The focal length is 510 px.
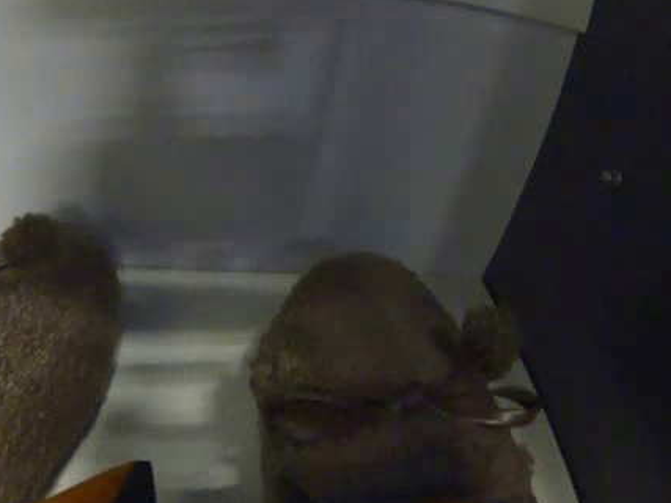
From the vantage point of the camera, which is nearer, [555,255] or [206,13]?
[206,13]

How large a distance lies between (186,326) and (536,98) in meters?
0.182

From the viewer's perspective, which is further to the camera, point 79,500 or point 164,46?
point 164,46

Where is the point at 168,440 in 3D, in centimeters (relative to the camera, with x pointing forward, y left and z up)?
(16.6, 5.7, -7.8)

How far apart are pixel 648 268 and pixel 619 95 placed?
0.068m

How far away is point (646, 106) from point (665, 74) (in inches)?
0.60

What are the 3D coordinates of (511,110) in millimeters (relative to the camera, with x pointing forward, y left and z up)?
(192, -72, 64)

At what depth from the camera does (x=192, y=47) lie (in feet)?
0.530

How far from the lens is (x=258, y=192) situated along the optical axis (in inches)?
8.28

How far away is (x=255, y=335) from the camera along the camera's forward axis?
0.211 m

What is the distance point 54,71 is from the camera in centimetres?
16.0

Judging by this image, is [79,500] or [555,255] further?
[555,255]

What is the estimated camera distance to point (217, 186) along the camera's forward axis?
0.206 metres

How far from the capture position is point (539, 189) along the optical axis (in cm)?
21.1

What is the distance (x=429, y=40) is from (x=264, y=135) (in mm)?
75

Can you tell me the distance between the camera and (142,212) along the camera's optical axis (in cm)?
21.2

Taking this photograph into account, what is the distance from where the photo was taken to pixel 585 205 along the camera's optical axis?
182mm

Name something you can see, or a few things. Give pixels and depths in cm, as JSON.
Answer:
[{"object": "bottom shelf", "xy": [173, 406], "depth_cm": 17.8}]
